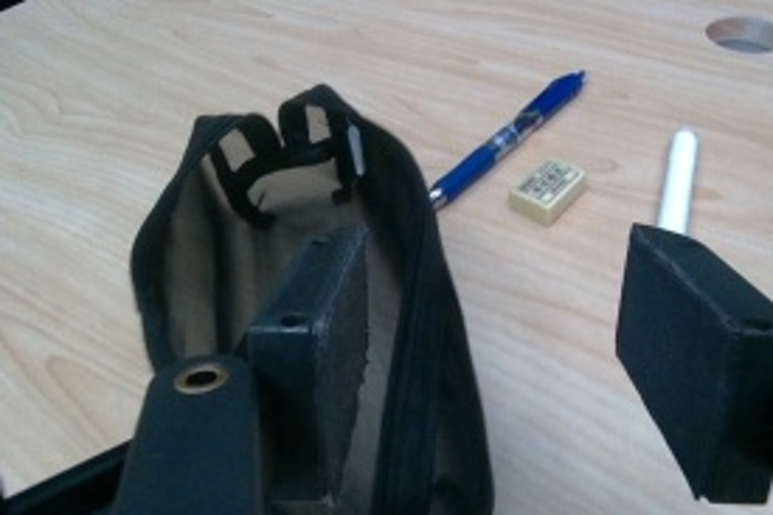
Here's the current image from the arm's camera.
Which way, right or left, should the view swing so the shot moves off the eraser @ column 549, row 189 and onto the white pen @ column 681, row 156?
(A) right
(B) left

(A)

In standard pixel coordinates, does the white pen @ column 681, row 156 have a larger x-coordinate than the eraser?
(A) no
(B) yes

(B)

